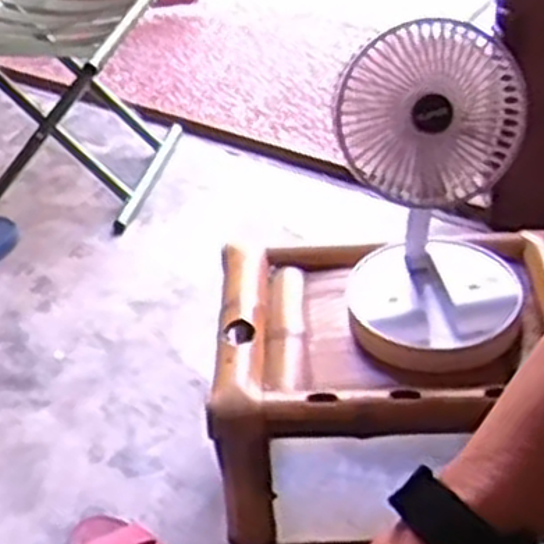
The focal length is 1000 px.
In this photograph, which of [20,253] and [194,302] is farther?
[20,253]

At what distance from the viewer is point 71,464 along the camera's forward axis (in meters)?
1.210

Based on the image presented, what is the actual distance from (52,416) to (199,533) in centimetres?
26.9

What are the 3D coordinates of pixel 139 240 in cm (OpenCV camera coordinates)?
(-20.4, -4.9, 153.7)

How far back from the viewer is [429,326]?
38.01 inches

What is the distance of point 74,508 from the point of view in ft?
3.816

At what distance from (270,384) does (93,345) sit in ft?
1.561

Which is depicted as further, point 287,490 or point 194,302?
point 194,302

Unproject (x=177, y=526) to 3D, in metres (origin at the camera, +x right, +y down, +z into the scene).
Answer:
(-0.105, 0.276, 1.120)

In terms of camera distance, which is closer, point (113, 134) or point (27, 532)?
point (27, 532)

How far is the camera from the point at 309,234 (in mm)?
1566

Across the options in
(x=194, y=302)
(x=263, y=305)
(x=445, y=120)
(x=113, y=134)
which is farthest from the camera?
(x=113, y=134)

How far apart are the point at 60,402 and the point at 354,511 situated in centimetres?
39.3

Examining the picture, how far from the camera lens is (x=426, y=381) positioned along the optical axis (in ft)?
3.101

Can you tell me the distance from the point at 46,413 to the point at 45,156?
613 millimetres

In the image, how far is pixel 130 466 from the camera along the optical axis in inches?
47.44

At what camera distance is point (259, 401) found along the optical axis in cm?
91.3

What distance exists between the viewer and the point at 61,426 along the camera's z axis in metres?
1.245

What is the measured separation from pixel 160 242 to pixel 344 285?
57.0cm

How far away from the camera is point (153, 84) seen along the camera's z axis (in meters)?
2.019

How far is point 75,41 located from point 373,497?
2.828 feet

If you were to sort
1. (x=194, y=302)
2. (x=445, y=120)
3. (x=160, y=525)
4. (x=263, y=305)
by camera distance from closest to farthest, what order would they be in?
(x=445, y=120) < (x=263, y=305) < (x=160, y=525) < (x=194, y=302)

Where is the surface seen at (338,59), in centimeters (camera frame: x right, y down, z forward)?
(13.8, -44.3, 207.4)
